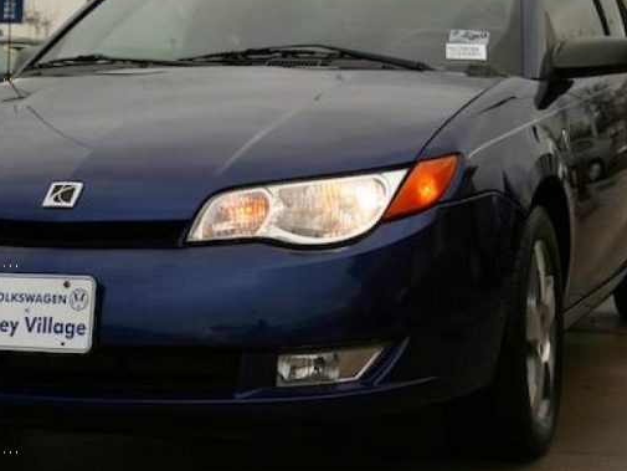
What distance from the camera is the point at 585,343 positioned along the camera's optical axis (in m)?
6.50

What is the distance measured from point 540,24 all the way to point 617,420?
121 cm

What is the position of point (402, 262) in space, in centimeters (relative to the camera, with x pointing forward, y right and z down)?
(379, 20, 6)

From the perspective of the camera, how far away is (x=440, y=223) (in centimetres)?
389

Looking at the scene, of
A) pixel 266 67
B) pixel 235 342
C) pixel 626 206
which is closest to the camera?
pixel 235 342

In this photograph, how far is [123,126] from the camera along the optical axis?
4157 millimetres

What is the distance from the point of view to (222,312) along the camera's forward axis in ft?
12.0

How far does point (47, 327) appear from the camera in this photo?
371 centimetres

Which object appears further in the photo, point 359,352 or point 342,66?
point 342,66

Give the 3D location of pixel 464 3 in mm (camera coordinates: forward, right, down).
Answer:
(4984, 448, -686)

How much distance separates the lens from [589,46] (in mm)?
4878

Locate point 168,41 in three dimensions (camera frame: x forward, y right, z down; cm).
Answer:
(508, -44, -59)

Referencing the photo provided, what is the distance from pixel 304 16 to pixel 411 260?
1.41 meters

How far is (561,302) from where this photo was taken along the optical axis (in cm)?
470

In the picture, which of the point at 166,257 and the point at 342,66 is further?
the point at 342,66

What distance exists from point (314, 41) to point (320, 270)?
1350mm

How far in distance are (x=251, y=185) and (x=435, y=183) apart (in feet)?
1.45

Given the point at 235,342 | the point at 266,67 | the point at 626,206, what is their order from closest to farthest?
the point at 235,342 < the point at 266,67 < the point at 626,206

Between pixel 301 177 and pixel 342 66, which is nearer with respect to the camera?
pixel 301 177

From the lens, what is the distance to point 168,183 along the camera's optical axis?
381cm

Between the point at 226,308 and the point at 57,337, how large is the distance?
0.39m

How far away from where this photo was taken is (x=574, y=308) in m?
5.07

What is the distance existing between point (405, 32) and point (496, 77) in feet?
1.13
